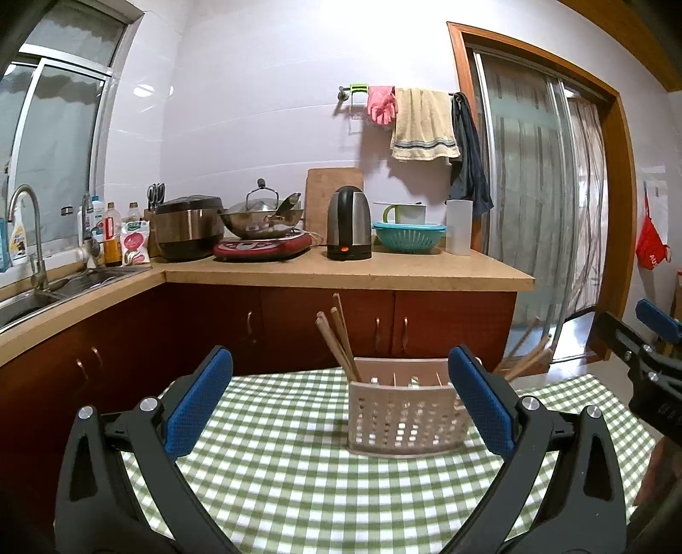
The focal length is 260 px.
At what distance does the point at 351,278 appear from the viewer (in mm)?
655

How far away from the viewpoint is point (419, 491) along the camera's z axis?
25.3 centimetres

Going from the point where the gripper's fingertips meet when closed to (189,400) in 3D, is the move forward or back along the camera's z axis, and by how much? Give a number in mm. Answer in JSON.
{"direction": "back", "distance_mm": 60}

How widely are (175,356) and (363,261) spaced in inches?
29.12

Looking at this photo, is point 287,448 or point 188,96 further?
point 188,96

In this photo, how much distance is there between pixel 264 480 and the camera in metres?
0.274

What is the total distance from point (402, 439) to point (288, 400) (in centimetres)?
23.9

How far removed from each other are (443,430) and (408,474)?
0.082m

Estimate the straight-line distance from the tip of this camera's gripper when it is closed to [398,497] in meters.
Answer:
0.294

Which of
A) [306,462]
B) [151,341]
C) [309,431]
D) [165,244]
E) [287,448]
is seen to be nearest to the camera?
[306,462]

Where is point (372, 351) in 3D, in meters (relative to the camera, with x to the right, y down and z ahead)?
(0.088, 0.215, 0.713)

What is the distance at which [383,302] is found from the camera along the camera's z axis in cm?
67.6

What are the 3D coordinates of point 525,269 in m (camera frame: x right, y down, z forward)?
(1.181, -0.038, 1.383)

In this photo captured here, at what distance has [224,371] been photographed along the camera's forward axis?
0.100 meters

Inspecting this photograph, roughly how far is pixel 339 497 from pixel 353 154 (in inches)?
48.10

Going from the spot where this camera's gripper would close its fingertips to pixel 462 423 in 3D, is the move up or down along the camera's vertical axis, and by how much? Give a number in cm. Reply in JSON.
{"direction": "down", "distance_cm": 17.4}

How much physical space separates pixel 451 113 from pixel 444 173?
30.0 cm

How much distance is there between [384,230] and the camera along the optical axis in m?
0.939

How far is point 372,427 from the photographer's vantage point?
1.024 feet

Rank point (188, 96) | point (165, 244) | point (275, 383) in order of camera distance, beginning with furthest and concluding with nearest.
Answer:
point (188, 96), point (165, 244), point (275, 383)

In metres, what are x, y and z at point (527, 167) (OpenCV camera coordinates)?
(1.178, -0.676, 1.242)

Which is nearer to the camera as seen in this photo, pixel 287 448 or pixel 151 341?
pixel 287 448

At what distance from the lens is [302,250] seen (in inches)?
36.66

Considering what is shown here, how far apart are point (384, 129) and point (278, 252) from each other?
77.5cm

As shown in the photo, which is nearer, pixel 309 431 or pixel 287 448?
pixel 287 448

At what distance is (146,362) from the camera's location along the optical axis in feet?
2.055

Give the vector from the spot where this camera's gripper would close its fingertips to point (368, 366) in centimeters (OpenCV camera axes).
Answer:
(3.8, 9.3, 22.0)
